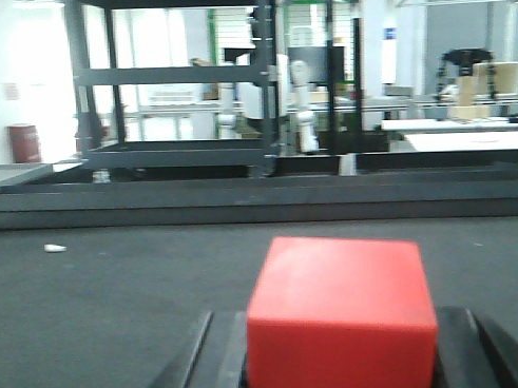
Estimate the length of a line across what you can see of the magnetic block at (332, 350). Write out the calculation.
Real span ~ 3.1 cm
Edge pixels: (248, 346), (434, 356)
Span in the image = sqrt((434 - 248)**2 + (356 - 346)**2) = 186 px
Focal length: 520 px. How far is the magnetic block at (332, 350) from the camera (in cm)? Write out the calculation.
Distance from the camera = focal length * real span / span in the image = 520 * 3.1 / 186 = 8.7 cm
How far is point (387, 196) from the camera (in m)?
1.132
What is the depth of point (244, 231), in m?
1.099
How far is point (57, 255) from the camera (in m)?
0.997
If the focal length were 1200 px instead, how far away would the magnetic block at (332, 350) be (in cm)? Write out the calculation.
Distance from the camera = focal length * real span / span in the image = 1200 * 3.1 / 186 = 20.0 cm
